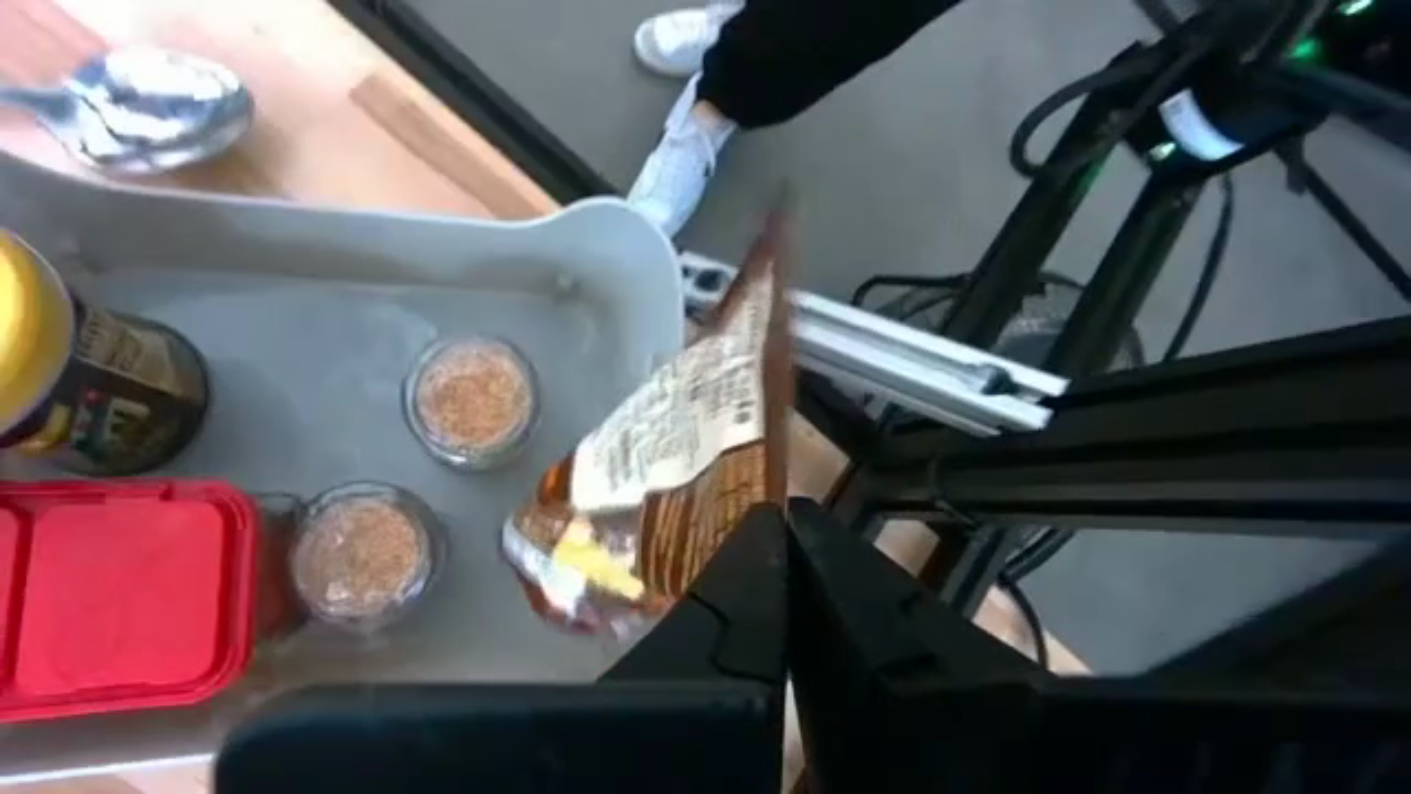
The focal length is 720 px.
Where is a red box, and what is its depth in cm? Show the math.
Pixel: (128, 552)
Edges: (130, 481), (130, 709)
Apparent span = 709 - 481 = 228 px
Real span ≈ 4.7 cm
Depth = focal length × real span / apparent span = 720 × 4.7 / 228 = 14.8 cm
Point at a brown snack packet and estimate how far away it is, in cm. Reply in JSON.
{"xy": [614, 537], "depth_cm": 14.3}
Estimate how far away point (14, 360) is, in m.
0.126
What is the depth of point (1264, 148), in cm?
33.5
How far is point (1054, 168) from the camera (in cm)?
34.7
